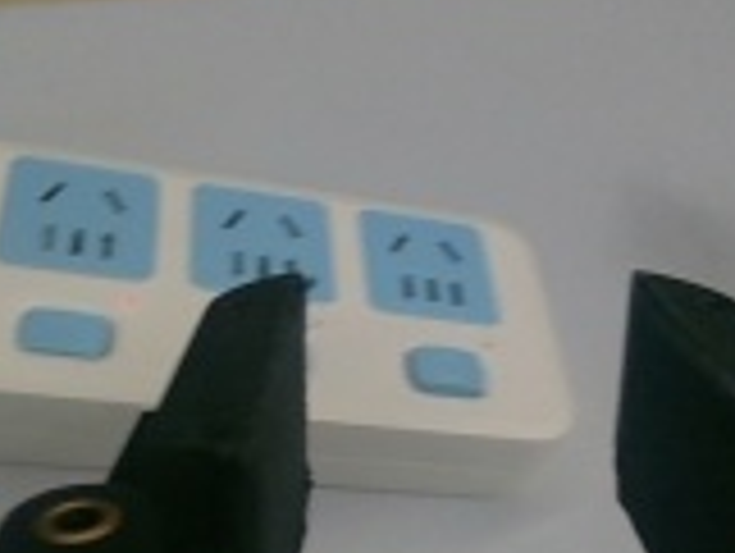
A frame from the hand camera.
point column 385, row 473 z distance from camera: 0.23 m.
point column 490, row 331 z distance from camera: 0.24 m.
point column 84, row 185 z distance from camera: 0.23 m.
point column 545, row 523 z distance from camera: 0.25 m.
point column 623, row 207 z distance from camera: 0.34 m.
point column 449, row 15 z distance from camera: 0.39 m.
